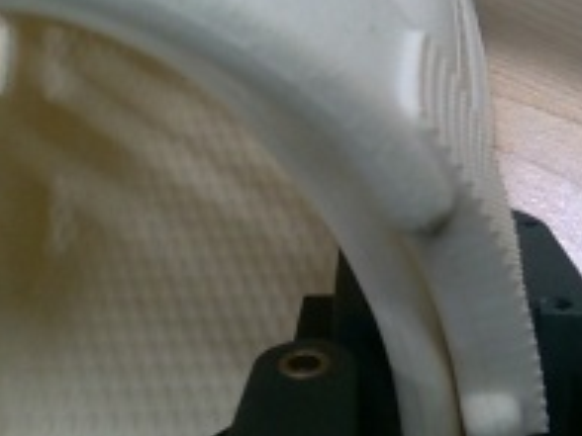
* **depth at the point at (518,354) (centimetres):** 6.5
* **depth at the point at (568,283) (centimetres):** 8.1
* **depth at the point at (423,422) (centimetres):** 7.1
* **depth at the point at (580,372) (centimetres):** 7.3
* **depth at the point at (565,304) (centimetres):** 7.6
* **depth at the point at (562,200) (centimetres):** 13.9
